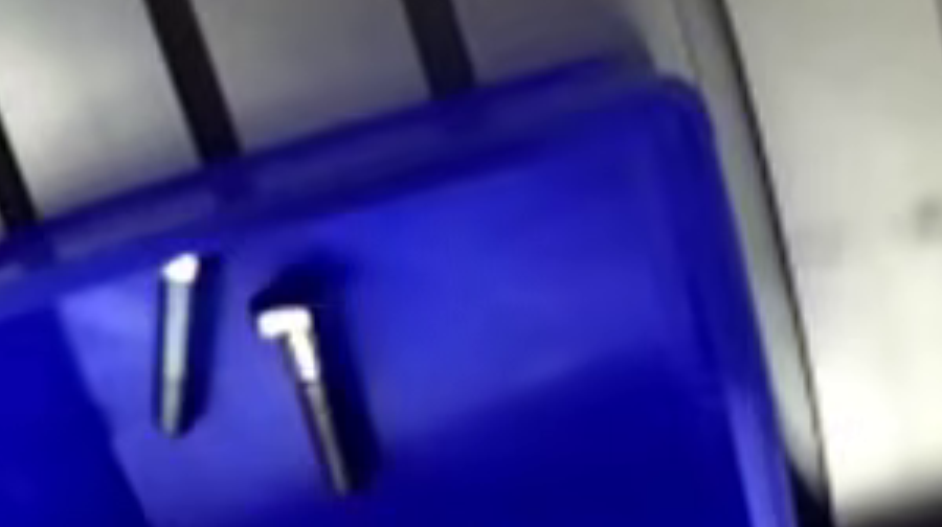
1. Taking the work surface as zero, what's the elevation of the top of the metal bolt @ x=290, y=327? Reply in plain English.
It reaches 0.8 in.
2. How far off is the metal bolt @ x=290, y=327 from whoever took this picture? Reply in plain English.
About 9.1 in from the camera.
